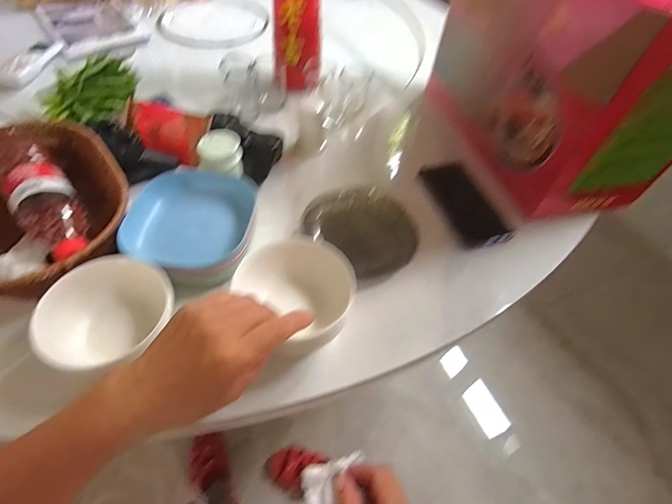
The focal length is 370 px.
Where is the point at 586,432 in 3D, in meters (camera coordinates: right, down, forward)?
(0.814, 0.587, 1.202)

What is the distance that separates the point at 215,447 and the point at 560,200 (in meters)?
0.98

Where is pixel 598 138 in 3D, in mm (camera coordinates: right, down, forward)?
(308, -134, 435)

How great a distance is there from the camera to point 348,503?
353 mm

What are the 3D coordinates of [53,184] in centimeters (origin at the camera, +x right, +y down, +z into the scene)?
(-32.7, -7.8, 42.7)

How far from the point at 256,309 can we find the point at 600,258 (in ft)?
5.40

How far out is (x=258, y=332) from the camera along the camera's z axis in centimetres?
26.2

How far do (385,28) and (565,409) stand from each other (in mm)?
1340

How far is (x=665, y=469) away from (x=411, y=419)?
0.70m

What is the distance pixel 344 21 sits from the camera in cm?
98.8

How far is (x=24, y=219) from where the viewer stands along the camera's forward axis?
1.359ft

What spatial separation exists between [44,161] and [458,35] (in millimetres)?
654

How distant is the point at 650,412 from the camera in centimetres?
110.6

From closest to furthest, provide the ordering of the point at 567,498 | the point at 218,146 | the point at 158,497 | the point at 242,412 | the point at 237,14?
the point at 242,412, the point at 218,146, the point at 158,497, the point at 237,14, the point at 567,498

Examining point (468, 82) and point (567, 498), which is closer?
point (468, 82)

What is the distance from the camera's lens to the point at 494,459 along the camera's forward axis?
1024mm

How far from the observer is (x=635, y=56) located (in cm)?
35.4

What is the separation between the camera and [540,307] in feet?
4.66

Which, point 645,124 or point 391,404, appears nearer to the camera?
point 645,124

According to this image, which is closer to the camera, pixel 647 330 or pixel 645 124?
pixel 645 124

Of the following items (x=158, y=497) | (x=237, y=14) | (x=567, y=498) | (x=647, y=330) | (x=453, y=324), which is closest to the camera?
(x=453, y=324)

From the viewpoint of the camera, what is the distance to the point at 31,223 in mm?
418

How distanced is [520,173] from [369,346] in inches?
13.32
